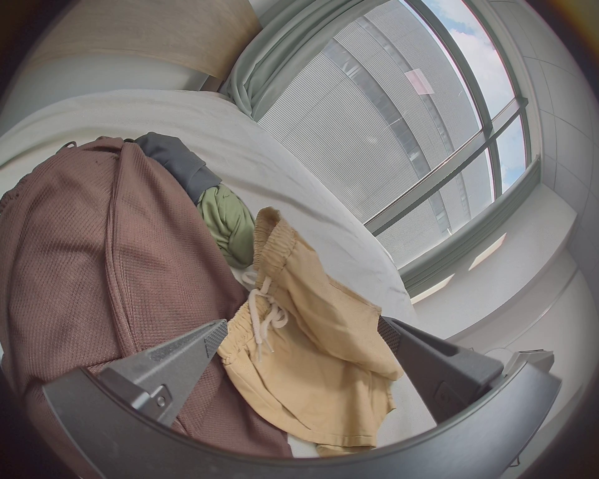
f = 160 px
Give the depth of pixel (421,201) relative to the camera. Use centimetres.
Maybe 118.0cm.
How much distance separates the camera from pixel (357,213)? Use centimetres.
Looks like 142.8cm.
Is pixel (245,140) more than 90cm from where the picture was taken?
no
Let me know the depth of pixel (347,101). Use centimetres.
Pixel (347,101) sits about 85.7cm away.
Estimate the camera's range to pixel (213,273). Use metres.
It's 0.163m away.
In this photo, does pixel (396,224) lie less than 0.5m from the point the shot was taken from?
no
